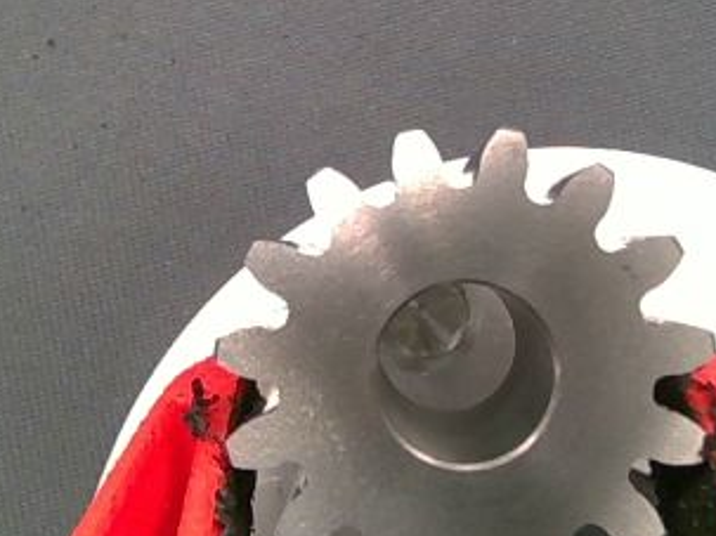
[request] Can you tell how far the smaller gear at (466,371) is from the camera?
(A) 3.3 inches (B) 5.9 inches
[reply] A
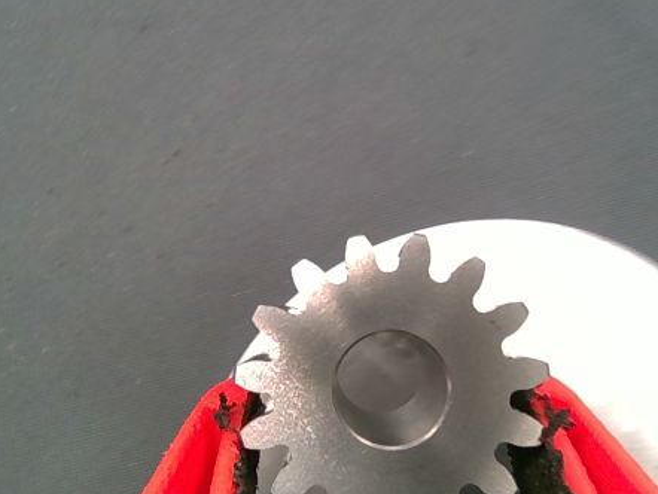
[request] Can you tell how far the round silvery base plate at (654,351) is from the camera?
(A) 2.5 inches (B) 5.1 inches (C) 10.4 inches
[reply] B
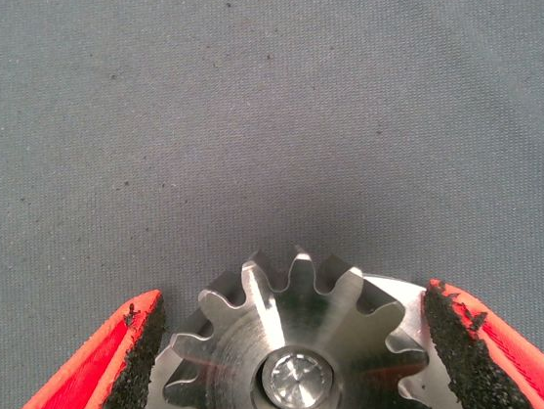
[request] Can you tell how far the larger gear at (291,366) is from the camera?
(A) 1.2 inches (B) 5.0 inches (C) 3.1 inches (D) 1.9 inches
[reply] C
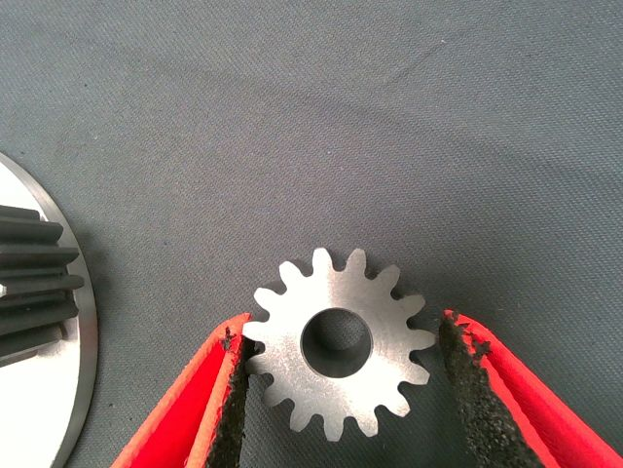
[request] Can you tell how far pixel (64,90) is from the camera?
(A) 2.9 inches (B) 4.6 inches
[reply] B
